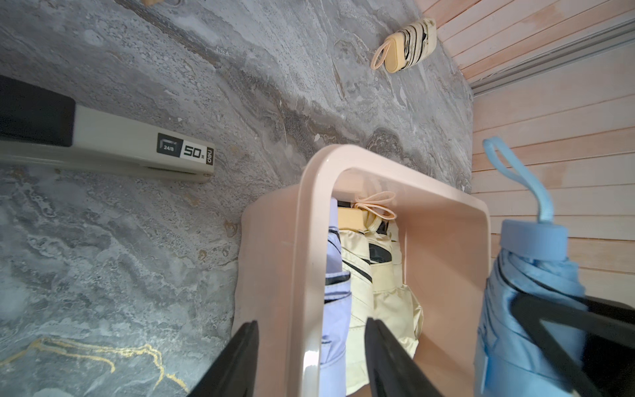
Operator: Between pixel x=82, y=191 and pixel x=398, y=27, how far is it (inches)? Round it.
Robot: approximately 20 inches
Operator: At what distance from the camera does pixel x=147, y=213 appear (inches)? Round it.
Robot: approximately 7 inches
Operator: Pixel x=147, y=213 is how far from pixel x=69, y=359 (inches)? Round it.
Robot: approximately 4 inches
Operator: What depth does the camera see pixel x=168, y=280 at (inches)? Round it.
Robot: approximately 7 inches
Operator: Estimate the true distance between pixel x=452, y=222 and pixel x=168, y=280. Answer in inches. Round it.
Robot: approximately 13 inches
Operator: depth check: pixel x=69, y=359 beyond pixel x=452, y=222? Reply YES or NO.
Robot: NO
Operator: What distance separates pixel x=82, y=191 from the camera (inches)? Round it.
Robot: approximately 6 inches
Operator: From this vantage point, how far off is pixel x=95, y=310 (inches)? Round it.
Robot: approximately 6 inches
